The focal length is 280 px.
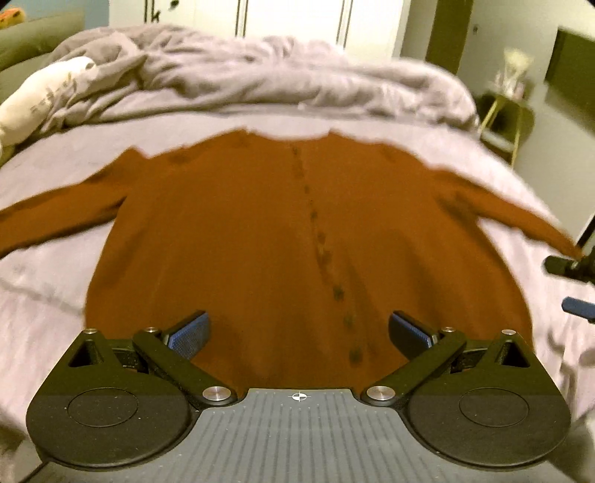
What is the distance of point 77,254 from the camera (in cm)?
25.5

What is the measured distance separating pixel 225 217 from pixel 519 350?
0.295m

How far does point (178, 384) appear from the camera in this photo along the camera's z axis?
63 millimetres

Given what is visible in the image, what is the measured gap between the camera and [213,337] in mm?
201

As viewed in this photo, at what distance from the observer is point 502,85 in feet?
4.816

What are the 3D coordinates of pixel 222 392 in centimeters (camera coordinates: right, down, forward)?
(-1.9, 3.7, 6.1)

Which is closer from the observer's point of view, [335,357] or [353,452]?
[353,452]

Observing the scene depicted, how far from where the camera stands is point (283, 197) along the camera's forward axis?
350 millimetres

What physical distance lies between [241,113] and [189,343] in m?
0.649

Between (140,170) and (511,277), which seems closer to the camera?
(511,277)

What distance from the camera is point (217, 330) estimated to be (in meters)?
0.205

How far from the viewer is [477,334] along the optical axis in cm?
22.8

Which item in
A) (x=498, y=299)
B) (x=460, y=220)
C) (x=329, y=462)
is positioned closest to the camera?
(x=329, y=462)

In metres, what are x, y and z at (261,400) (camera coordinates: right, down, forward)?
(-0.009, 0.037, 0.059)

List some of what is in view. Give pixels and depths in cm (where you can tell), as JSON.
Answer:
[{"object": "rust cardigan", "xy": [260, 230], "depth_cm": 29.8}, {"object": "lilac bed sheet", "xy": [45, 282]}]

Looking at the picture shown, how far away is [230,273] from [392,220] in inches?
8.18

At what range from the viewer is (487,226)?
0.373 meters

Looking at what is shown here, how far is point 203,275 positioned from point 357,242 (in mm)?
164
